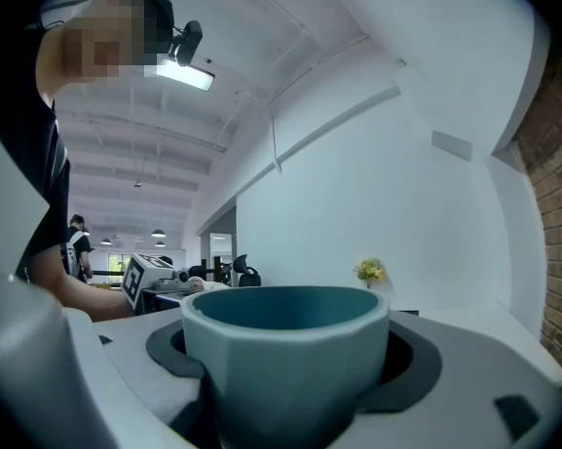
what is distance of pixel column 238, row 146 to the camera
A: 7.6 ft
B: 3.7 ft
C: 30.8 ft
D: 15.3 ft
A
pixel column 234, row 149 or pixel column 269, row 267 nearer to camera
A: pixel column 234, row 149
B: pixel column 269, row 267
B
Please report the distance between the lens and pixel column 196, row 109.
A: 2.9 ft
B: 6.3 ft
B
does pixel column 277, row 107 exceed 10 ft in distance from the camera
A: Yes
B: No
B
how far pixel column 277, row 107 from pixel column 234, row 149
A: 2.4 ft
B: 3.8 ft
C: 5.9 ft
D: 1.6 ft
B
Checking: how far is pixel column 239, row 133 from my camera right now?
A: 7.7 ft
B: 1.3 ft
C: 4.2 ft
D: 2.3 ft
A
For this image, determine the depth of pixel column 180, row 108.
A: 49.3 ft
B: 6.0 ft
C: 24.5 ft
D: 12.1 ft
B
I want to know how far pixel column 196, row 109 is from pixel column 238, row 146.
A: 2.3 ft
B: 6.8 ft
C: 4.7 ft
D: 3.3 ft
D
